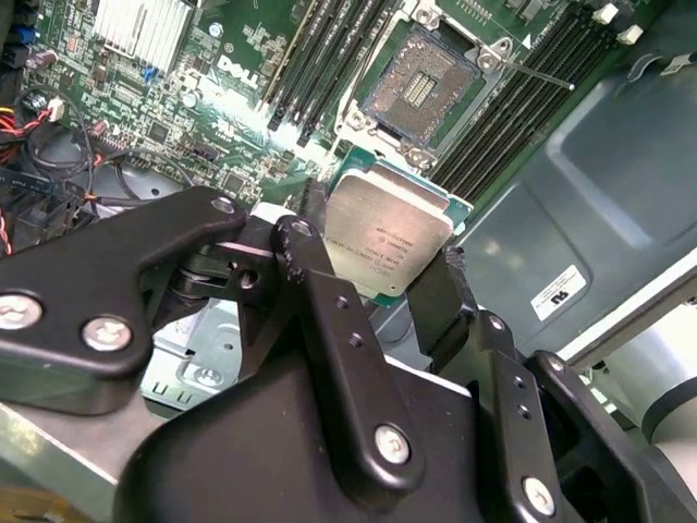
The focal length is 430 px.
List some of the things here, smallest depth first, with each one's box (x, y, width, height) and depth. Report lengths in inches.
- black RAM slot: [298, 0, 89, 147]; 9.6 in
- silver heatsink: [94, 0, 99, 73]; 9.6 in
- black RAM slot: [293, 0, 72, 123]; 9.7 in
- black RAM slot: [431, 3, 153, 181]; 9.7 in
- black RAM slot: [264, 0, 65, 102]; 9.7 in
- black RAM slot: [444, 31, 154, 161]; 10.1 in
- black RAM slot: [268, 0, 72, 130]; 10.2 in
- green motherboard: [26, 0, 632, 206]; 10.8 in

